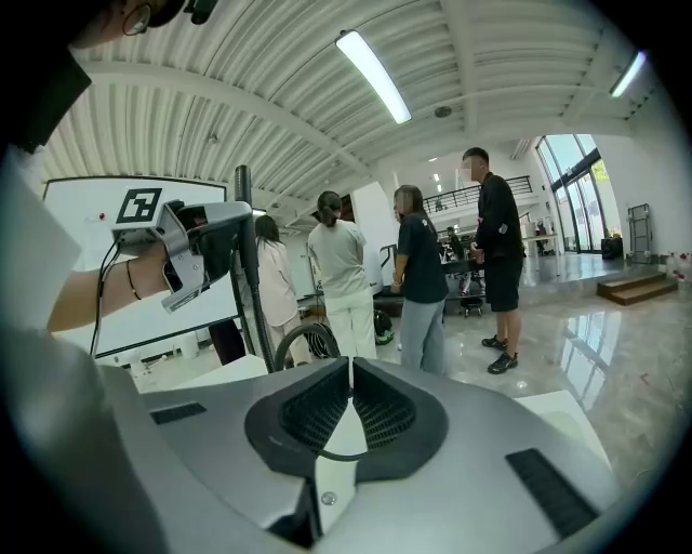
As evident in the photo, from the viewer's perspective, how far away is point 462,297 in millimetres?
1980

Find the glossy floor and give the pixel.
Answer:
[606, 347]

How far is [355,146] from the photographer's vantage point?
6.812ft

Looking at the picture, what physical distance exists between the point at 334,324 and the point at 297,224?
12.617 ft

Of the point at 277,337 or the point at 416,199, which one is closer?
the point at 416,199

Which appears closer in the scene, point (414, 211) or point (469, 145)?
point (414, 211)

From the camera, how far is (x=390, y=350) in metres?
1.748

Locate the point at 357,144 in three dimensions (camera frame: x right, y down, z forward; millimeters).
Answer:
(91, -1973, 1996)

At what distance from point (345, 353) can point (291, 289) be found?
631mm

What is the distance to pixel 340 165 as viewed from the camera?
2.477 metres

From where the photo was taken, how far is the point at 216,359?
207.2 cm

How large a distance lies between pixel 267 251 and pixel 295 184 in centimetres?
208.7

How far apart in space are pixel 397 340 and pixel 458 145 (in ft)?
9.759

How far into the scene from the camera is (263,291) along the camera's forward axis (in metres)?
1.135

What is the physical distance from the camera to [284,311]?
1.161 m

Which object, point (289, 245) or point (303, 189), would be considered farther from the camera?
point (289, 245)

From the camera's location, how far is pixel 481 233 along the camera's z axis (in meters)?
0.882

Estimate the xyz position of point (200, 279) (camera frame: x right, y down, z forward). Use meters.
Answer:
(-0.175, 0.001, 0.150)
